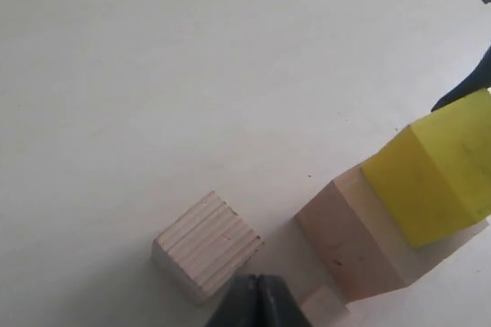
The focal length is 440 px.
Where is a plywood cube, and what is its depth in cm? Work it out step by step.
Position in the image: (208, 244)
Edges: (174, 277), (236, 213)
Apparent size = sqrt((236 - 174)^2 + (277 - 213)^2) = 89 px
True size ≈ 5.7 cm
Distance = focal length * true size / apparent size = 440 * 5.7 / 89 = 28.2 cm
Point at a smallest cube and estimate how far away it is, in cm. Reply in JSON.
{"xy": [325, 305], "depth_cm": 28.6}
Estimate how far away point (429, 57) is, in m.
0.446
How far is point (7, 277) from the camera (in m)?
0.280
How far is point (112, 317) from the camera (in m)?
0.286
